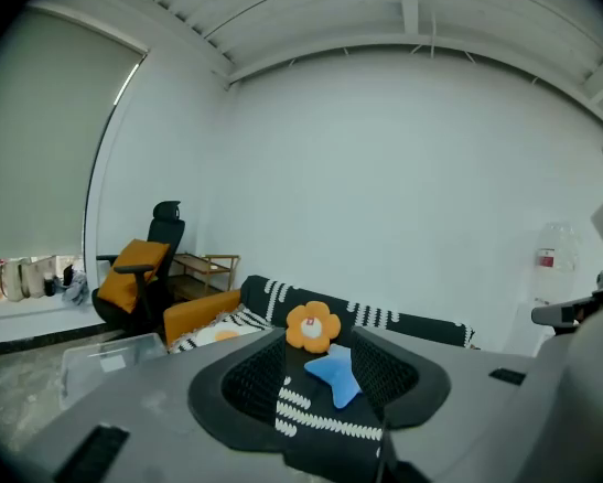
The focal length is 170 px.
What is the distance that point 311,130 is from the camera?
1.12 m

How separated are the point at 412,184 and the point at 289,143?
931mm

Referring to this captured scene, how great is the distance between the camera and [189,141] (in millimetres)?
1372

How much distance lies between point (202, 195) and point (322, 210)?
133.3 centimetres

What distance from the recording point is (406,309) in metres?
0.81

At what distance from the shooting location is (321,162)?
1.08 metres

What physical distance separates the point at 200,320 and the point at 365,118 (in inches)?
65.36

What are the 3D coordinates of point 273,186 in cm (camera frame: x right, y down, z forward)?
(-21.1, -41.4, 123.6)

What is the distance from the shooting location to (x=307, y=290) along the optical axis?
3.489ft

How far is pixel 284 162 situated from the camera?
1.21 metres

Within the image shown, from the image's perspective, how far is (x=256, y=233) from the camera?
1.29 metres

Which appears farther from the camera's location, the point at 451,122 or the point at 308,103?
the point at 308,103

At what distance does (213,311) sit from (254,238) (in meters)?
0.61

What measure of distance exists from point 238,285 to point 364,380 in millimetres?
1415

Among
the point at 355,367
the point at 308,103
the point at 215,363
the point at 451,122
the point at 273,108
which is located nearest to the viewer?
the point at 215,363

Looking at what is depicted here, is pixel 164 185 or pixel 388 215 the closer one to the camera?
pixel 388 215

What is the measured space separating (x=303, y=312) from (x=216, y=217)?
119.5 centimetres

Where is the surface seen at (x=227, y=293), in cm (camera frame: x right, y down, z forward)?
(-52.1, 36.2, 109.4)

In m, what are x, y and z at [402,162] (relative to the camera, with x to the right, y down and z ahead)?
(0.598, -0.483, 0.848)

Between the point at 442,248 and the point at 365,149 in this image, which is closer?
the point at 442,248

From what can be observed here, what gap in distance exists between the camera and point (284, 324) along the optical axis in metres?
1.01

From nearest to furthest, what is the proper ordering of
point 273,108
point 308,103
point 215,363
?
point 215,363 → point 308,103 → point 273,108

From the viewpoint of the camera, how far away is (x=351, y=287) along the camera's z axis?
0.96 meters
